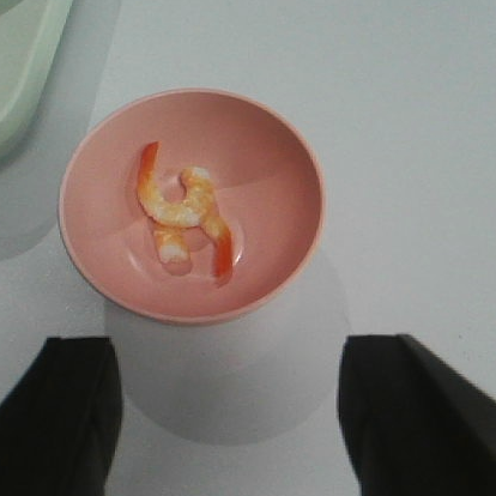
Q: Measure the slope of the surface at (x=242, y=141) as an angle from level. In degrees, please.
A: 63
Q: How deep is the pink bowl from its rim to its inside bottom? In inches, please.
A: 2.0
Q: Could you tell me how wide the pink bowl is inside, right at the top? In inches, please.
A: 5.0
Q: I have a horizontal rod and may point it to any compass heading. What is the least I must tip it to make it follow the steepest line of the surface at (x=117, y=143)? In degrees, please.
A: 68
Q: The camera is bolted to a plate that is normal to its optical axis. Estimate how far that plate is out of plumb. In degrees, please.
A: 65
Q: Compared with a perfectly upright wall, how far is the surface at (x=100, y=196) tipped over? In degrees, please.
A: 27
